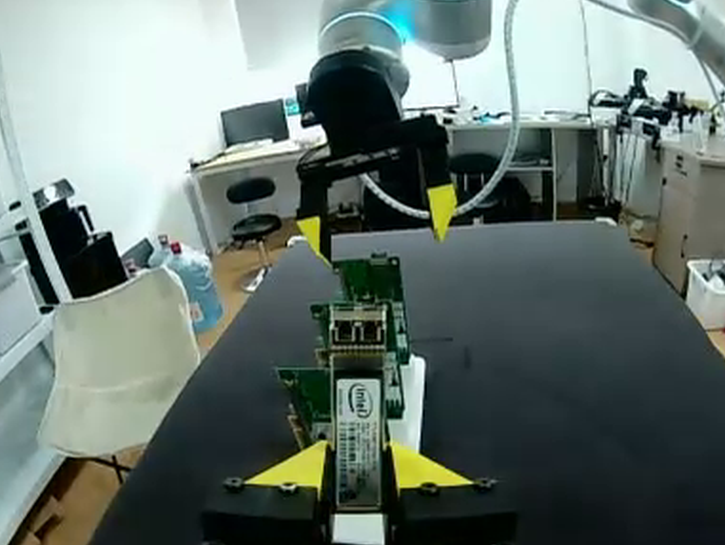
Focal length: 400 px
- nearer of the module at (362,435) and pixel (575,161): The module at (362,435)
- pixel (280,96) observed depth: 3.02 m
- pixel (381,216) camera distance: 2.45 m
